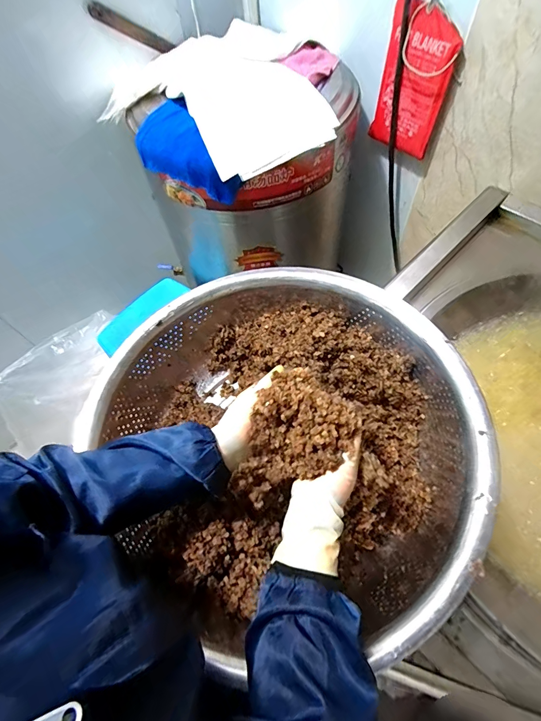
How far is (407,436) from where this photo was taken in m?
0.593

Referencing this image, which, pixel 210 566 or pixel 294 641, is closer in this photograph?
pixel 294 641

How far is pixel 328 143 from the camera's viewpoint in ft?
2.661

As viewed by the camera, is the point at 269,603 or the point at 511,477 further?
the point at 511,477

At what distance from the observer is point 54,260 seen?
46.85 inches

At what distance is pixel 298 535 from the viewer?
0.374 metres

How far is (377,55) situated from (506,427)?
1.304 meters

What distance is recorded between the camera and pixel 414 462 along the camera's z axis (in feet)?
1.883

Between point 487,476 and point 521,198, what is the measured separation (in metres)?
0.844

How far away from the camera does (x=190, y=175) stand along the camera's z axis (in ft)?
2.590

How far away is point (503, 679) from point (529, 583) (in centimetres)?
17.3

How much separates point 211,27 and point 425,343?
3.727 ft

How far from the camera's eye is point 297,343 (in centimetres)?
58.5

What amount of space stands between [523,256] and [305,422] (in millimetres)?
955

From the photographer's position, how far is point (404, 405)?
58.7cm

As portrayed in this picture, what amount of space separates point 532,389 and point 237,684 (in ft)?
2.555

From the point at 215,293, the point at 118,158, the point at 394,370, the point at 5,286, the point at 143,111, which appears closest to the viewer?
the point at 394,370

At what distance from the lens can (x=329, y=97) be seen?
2.743ft

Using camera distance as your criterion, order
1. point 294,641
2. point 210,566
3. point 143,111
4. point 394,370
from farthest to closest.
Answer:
1. point 143,111
2. point 394,370
3. point 210,566
4. point 294,641

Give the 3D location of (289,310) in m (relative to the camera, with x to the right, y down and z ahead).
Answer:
(0.037, -0.095, 0.668)

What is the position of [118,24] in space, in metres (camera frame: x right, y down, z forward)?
(-0.350, -0.774, 0.807)

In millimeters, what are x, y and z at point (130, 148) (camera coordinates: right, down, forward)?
(-400, -607, 1001)

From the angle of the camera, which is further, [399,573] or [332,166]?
[332,166]
